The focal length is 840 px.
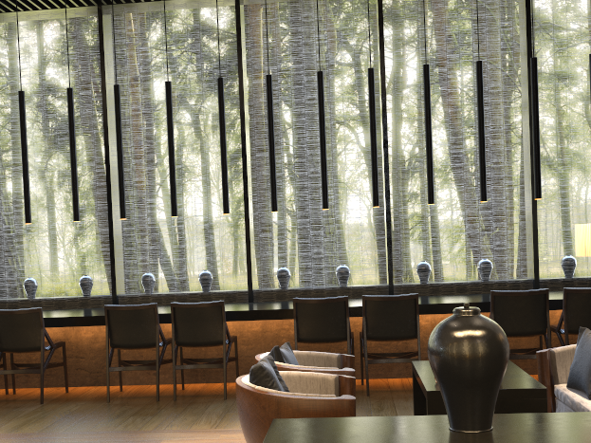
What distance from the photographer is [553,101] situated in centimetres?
889

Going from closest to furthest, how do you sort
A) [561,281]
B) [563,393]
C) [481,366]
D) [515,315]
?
[481,366], [563,393], [515,315], [561,281]

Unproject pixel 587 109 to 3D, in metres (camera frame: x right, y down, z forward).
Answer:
(7.32, -2.78, 21.59)

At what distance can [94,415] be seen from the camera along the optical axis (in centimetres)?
642

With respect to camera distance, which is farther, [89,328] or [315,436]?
[89,328]

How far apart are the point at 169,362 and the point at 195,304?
79cm

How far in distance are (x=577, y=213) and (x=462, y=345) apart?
20.3 feet

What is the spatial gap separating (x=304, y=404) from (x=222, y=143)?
4.38 meters

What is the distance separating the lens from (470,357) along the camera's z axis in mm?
3122

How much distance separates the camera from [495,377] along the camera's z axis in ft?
10.4

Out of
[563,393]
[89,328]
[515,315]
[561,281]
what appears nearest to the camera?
[563,393]

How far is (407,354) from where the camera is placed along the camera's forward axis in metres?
7.16

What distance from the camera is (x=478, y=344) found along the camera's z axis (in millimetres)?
3126

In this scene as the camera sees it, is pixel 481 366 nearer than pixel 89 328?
Yes

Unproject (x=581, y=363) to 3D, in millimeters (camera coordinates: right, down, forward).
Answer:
(1622, 809, 4781)

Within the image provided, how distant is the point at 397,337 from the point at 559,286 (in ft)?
8.80

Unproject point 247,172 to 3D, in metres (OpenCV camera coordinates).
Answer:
(-0.52, -0.52, 9.02)

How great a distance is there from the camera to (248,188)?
9.01 metres

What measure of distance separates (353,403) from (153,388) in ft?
13.6

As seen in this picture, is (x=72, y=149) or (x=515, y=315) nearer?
(x=515, y=315)

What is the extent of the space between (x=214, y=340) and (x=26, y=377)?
2136 mm

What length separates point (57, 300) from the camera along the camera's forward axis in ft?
30.2

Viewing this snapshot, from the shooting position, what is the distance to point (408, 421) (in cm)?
343
